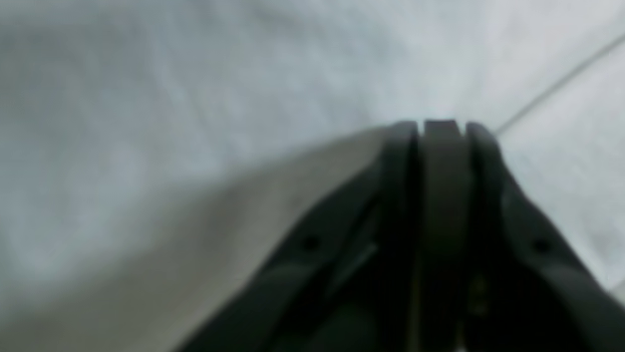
The photo places the spot at (174, 256) at a depth of 0.123 meters.
Seen from the camera, the spot at (9, 172) lies at a depth of 0.123 meters.
Along the camera's viewing axis, the spot at (76, 234) is 0.121 meters out.
The camera is separated from the spot at (362, 110) by 0.125 meters.
The spot at (20, 250) lies at roughly 0.121 meters from the camera.
The spot at (31, 267) appears at a camera distance of 0.121 meters.
Between the spot at (174, 256) and the spot at (20, 250), the distance is 0.029 meters.
The range from the camera to the spot at (147, 43) is 0.122 meters.
